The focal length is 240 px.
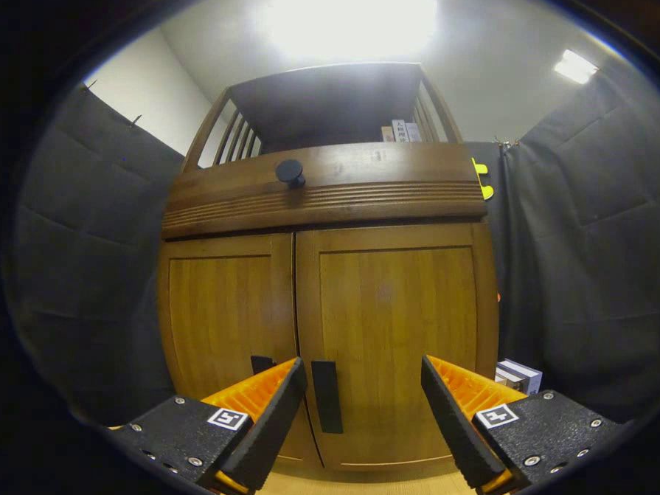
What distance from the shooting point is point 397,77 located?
49.7 centimetres

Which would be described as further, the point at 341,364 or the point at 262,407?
the point at 341,364

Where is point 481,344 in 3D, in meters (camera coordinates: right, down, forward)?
(0.202, 0.152, 0.249)

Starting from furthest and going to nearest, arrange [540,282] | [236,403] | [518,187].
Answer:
[518,187] > [540,282] > [236,403]

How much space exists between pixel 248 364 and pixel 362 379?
164mm

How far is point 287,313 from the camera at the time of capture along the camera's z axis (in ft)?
0.993

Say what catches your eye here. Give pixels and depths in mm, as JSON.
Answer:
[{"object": "round knob", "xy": [290, 172], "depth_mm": 310}]

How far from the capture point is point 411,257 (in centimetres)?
29.5

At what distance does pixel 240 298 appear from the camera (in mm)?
315

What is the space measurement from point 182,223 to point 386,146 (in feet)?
1.225

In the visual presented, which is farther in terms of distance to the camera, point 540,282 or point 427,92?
point 540,282

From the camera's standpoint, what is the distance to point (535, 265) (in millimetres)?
698

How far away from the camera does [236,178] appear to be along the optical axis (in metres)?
0.363

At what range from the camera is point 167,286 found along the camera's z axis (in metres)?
0.333

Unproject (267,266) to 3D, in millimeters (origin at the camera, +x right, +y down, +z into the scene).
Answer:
(-88, 30, 321)

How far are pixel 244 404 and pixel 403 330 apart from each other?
0.777 ft

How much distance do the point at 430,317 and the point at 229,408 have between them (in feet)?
0.868

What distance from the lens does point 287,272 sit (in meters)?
0.316
